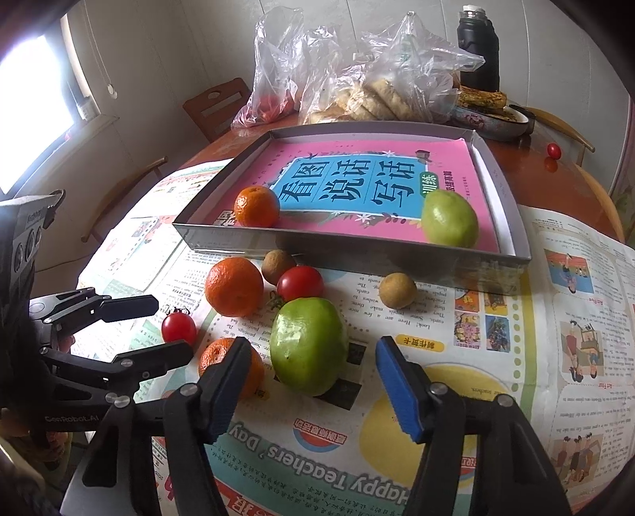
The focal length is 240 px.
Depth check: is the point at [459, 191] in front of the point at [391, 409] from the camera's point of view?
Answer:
nope
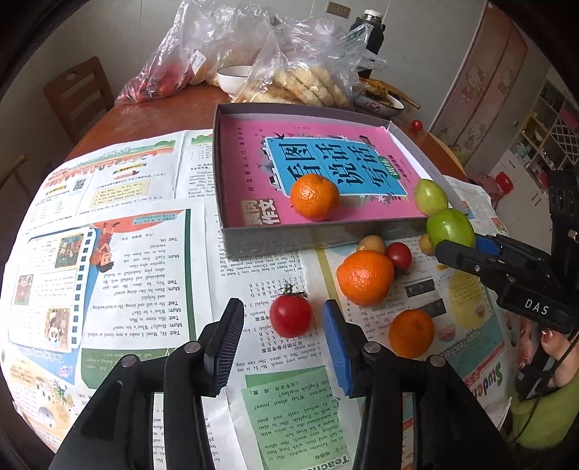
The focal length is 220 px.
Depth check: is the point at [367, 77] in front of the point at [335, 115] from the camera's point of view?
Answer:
nope
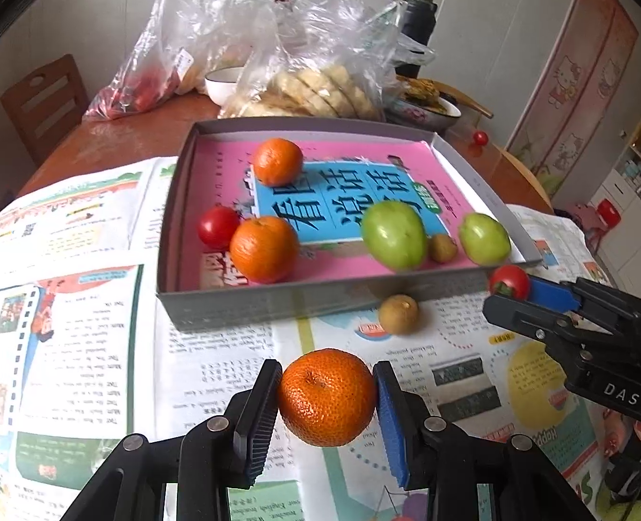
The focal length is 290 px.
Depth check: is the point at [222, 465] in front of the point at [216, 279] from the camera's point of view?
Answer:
yep
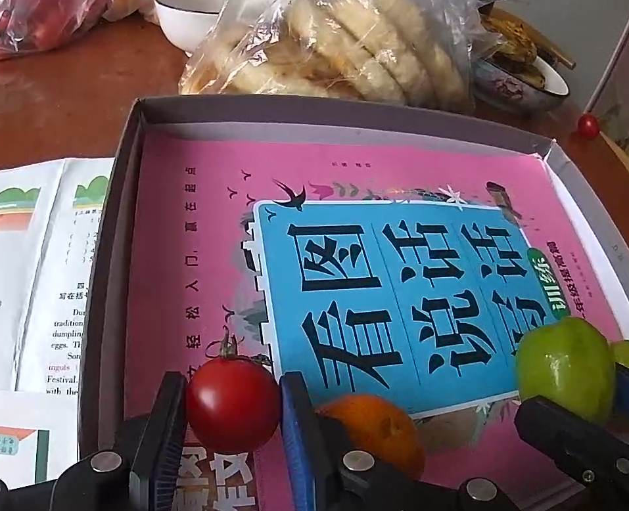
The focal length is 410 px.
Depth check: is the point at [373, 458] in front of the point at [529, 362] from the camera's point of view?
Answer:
yep
